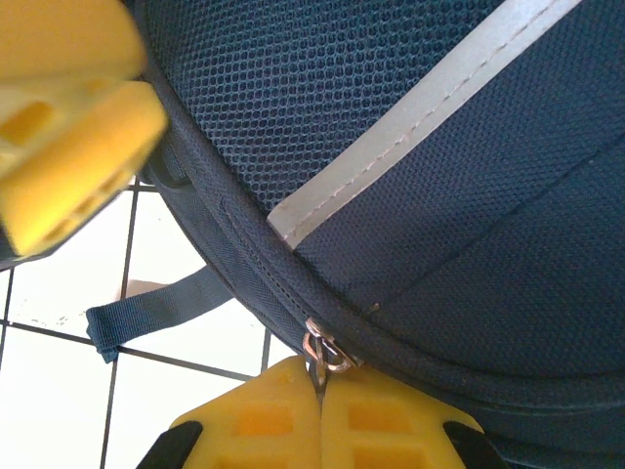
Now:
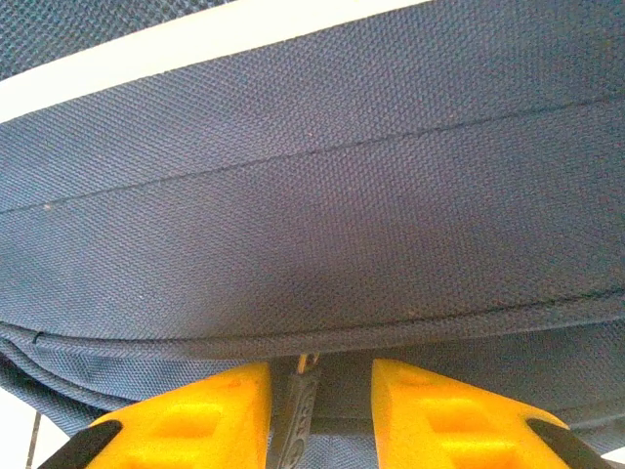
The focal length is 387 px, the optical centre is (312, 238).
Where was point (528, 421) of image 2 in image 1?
on the gripper
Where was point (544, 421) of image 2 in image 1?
on the gripper
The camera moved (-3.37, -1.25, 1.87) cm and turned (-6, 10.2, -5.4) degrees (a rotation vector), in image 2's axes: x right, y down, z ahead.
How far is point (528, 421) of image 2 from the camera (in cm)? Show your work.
In image 1: it moves with the camera, so can't triangulate
Estimated depth ≈ 6.2 cm
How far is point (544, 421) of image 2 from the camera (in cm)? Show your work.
In image 1: it moves with the camera, so can't triangulate
Estimated depth ≈ 6.2 cm
